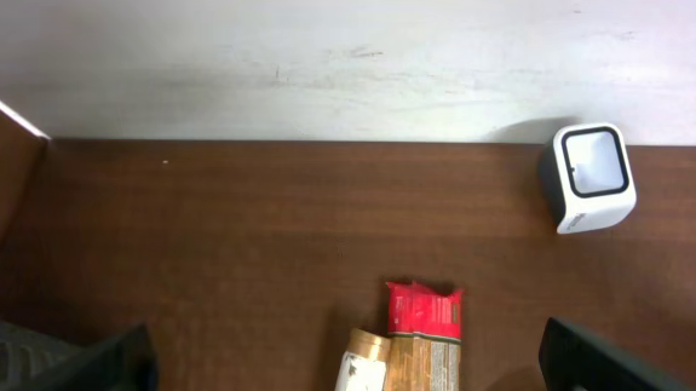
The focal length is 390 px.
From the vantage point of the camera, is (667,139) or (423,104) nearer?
(423,104)

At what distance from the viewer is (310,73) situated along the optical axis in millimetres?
485

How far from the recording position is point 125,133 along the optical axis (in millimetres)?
619

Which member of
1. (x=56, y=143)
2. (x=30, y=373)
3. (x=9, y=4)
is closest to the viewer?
(x=30, y=373)

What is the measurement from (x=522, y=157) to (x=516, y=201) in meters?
0.075

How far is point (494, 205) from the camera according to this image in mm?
551

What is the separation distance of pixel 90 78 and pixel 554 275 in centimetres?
65.2

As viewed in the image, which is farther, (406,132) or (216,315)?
(406,132)

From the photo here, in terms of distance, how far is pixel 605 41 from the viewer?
1.370 feet

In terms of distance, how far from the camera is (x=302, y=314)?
495 mm

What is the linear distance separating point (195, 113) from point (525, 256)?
49.8 cm

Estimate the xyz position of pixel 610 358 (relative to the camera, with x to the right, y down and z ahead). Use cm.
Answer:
(4.8, 3.0, 7.0)

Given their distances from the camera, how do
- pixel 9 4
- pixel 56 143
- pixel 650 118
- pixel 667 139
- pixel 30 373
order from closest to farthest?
pixel 30 373 < pixel 9 4 < pixel 650 118 < pixel 667 139 < pixel 56 143

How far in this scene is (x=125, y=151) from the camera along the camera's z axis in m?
0.620

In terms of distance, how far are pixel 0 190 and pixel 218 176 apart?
312 mm

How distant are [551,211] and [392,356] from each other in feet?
0.968

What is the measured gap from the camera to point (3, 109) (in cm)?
56.8

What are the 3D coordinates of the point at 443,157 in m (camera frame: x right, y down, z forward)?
(0.143, -0.056, 0.589)

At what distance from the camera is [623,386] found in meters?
0.064

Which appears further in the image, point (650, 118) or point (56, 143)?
point (56, 143)

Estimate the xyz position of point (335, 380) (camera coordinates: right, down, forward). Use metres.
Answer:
(-0.014, 0.218, 0.458)

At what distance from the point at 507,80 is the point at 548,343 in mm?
451

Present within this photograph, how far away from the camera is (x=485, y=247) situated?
523mm
